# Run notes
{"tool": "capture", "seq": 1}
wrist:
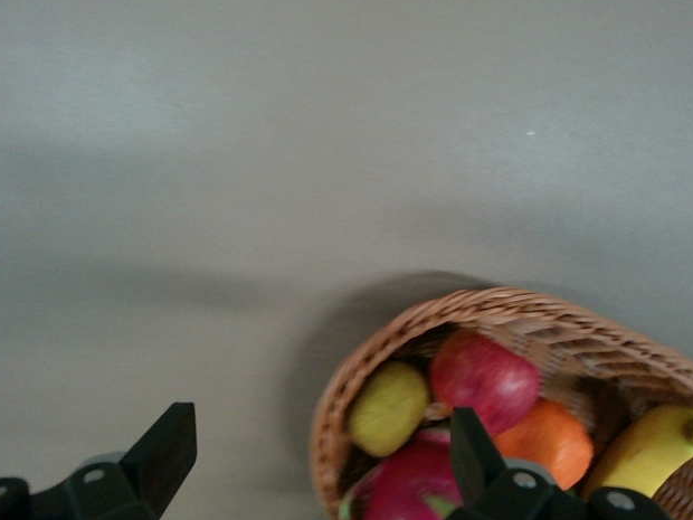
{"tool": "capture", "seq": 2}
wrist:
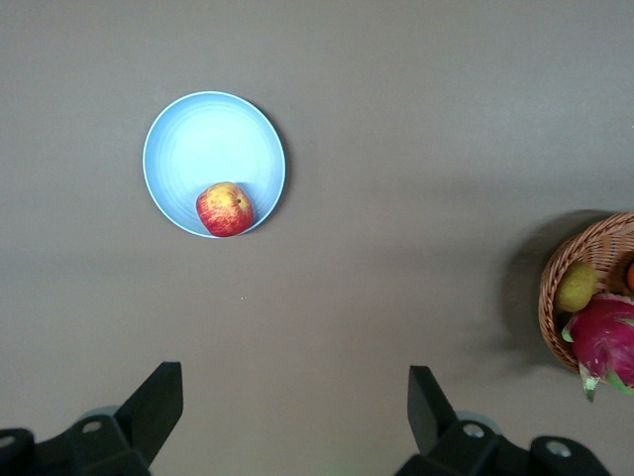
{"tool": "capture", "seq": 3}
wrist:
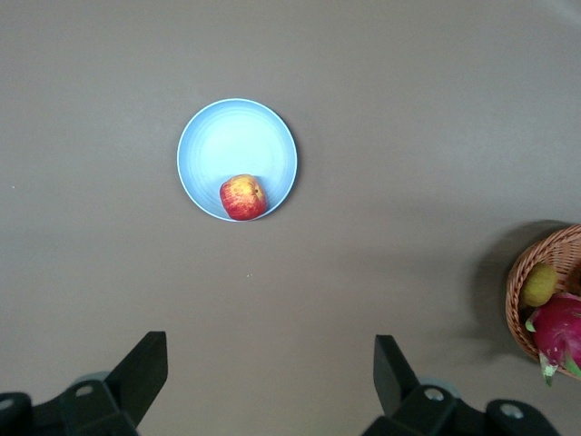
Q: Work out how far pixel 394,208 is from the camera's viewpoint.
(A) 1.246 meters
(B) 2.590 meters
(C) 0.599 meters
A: C
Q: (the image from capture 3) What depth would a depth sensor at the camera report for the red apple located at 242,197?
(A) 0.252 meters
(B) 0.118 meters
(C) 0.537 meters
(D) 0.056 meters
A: C
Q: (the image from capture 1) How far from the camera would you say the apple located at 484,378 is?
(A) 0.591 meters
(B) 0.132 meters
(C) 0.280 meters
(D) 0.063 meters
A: C
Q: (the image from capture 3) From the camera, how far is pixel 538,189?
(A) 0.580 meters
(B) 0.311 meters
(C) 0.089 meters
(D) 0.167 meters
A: A
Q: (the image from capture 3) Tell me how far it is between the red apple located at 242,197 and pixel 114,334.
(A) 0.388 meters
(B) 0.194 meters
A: A
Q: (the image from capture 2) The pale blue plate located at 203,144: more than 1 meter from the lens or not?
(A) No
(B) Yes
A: A
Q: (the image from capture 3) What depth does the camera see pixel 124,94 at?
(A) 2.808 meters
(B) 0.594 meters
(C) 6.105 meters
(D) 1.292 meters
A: B
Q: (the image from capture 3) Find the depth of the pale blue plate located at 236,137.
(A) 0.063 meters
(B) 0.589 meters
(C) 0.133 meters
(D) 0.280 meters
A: B
